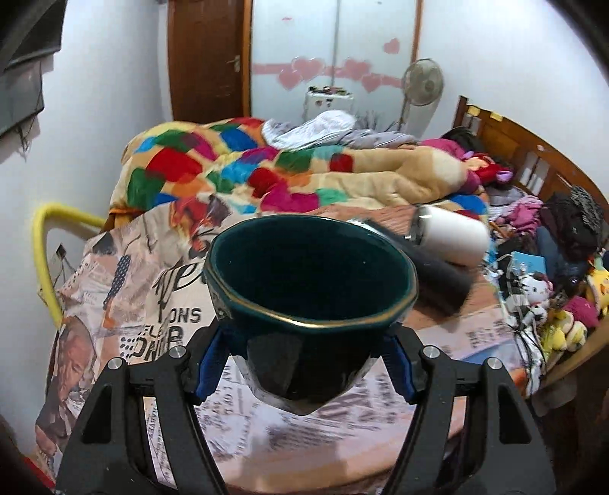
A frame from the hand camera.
[request] Tell me the distance from the camera to point x=426, y=131.
[reply] 1.73 m
[request] Quick one: point x=316, y=284 nearer the lens than point x=341, y=151?
[reply] yes
[request] Now determine: point x=214, y=101 or point x=448, y=101, which is farther from the camera?
[reply] point x=214, y=101
[request] So which is further, point x=435, y=311 or point x=444, y=70?
[reply] point x=444, y=70
[request] How far are point x=435, y=311 and point x=448, y=101 from each other?
[reply] 1.89 m
